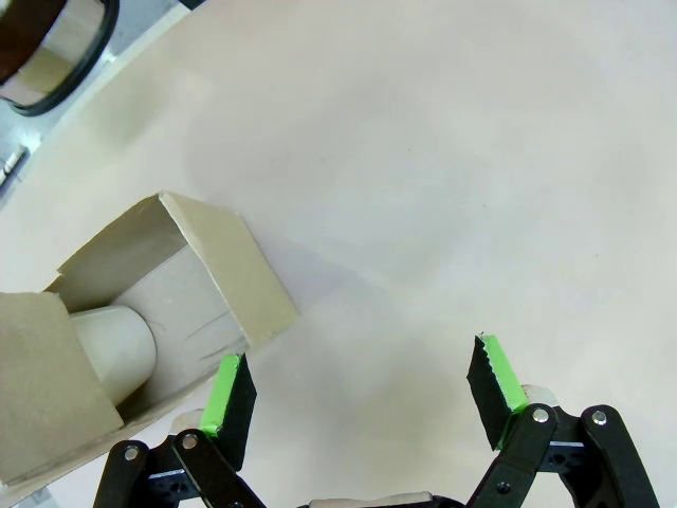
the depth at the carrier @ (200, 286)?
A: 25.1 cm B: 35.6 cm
A
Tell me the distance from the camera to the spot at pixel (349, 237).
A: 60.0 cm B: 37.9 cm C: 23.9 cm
C
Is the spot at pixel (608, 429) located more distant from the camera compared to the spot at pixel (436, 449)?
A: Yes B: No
B
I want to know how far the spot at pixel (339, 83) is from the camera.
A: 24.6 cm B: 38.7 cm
A
